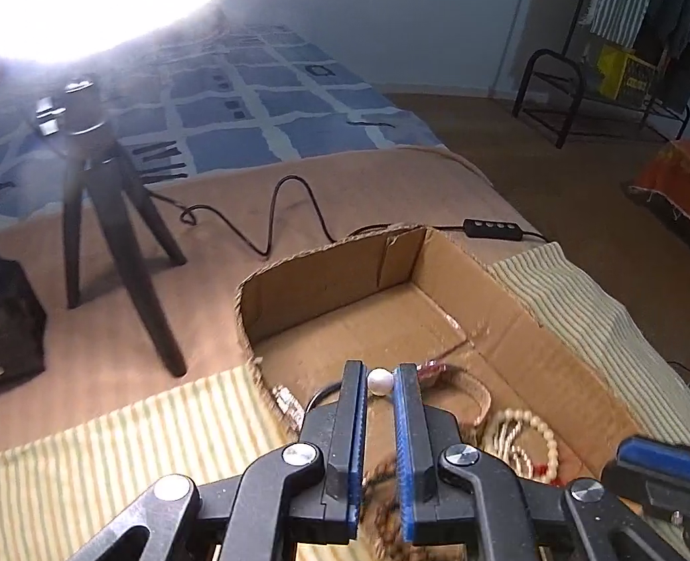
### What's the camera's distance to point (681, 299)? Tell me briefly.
Its depth is about 36.0 inches.

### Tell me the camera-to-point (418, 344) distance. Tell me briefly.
11.8 inches.

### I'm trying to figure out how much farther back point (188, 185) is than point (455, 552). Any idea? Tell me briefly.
Approximately 9.7 inches.

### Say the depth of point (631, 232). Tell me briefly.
It's about 44.6 inches away.

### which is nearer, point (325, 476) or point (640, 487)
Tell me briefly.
Point (325, 476).

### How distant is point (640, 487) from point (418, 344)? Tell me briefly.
About 8.0 inches apart.

